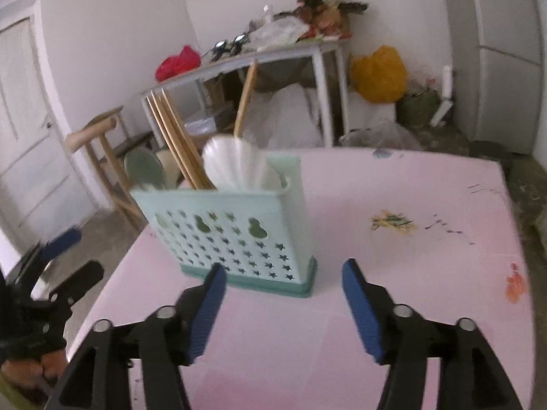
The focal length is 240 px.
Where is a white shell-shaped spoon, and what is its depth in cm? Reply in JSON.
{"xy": [235, 166], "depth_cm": 17.1}
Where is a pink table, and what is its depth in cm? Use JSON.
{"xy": [400, 223], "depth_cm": 29.9}
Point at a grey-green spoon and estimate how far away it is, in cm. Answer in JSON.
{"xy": [145, 169], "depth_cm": 23.8}
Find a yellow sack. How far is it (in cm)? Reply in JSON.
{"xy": [381, 73], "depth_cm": 129.0}
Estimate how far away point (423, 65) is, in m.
1.40
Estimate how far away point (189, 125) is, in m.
1.32
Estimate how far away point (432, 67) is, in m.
1.38
